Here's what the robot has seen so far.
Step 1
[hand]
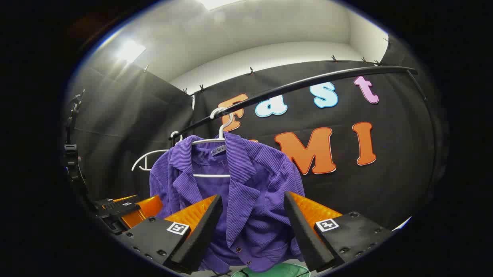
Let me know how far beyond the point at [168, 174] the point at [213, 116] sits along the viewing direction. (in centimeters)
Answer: 7.5
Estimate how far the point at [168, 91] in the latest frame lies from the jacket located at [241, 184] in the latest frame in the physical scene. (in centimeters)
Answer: 119.8
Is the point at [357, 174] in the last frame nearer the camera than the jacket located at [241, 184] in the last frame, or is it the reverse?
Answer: jacket located at [241, 184] in the last frame
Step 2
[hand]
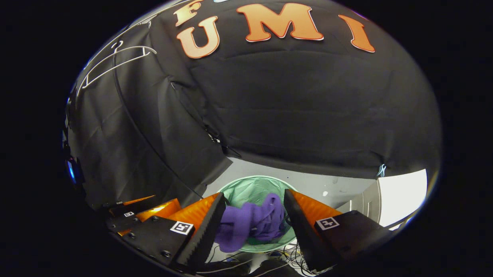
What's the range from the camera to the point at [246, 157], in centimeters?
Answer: 109.7
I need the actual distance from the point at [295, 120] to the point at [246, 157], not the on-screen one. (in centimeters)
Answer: 57.4
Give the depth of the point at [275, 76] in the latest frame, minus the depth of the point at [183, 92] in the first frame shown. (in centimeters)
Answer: -60.9
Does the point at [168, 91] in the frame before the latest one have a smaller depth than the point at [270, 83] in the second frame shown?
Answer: no
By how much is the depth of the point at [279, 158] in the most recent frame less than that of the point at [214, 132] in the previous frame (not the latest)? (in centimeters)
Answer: 14.9
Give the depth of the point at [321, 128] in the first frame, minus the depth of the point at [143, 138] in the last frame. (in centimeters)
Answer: 15.8
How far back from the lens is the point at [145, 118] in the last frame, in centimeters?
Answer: 63.6
